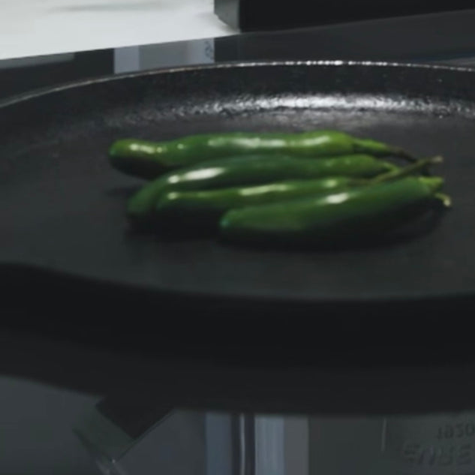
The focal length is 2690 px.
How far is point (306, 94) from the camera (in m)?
1.091
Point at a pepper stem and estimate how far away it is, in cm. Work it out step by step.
Position in the image: (408, 169)
Edges: (371, 181), (443, 158)
Size in pixels = sqrt((443 - 371)^2 + (181 - 158)^2) = 76 px
Real size: about 2.7 cm
Distance = focal length * real size / size in pixels = 2690 * 2.7 / 76 = 95.6 cm
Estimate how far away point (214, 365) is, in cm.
88.1
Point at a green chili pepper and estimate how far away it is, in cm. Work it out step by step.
Position in the image: (237, 146)
Edges: (109, 155), (410, 155)
Size in pixels = 410 - 109 = 301 px
Real size: about 11.0 cm
Distance = focal length * real size / size in pixels = 2690 * 11.0 / 301 = 98.3 cm
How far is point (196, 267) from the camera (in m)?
0.904
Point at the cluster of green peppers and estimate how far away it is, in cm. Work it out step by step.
Position in the image: (274, 184)
Edges: (112, 163), (448, 199)
Size in pixels = sqrt((448 - 112)^2 + (199 - 163)^2) = 338 px
Real size: about 11.9 cm
Distance = focal length * real size / size in pixels = 2690 * 11.9 / 338 = 94.7 cm
